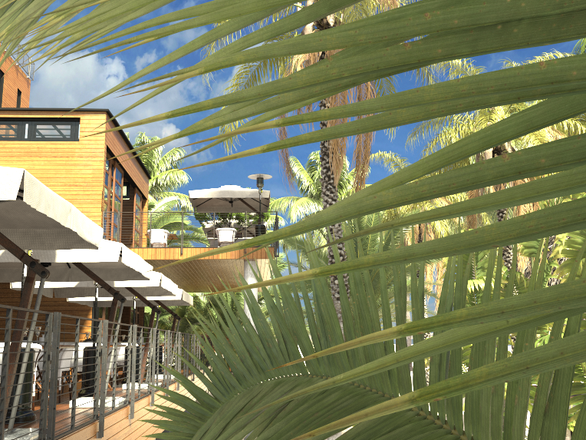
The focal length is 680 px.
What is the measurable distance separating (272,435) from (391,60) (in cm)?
93

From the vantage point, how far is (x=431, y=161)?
0.30 m

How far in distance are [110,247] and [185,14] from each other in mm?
7692

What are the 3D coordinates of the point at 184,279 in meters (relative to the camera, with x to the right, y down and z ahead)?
(-3.78, 2.05, 23.83)

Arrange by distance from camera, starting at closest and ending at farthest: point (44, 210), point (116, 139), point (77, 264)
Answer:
1. point (44, 210)
2. point (77, 264)
3. point (116, 139)

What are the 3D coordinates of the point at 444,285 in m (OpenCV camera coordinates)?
(0.23, 0.10, 1.03)

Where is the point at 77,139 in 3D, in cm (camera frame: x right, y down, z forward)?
(-593, -222, 1876)

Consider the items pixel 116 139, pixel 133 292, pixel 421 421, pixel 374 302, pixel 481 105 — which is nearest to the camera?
pixel 481 105

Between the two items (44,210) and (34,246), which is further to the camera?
(34,246)

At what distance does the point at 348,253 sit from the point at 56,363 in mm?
4647

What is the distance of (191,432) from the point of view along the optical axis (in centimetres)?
176

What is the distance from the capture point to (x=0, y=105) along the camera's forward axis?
1312 inches

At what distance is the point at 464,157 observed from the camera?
0.99 ft

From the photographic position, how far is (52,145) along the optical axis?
18.5m

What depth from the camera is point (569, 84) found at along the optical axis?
0.24m

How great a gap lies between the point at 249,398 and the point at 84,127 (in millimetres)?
18379

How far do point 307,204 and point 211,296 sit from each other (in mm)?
16443

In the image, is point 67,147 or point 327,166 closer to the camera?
point 327,166

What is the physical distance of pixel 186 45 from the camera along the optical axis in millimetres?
475

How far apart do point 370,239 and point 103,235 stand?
7544 mm

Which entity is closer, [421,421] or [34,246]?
[421,421]

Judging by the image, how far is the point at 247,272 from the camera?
62.0ft

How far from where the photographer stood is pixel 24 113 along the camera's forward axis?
61.1 feet
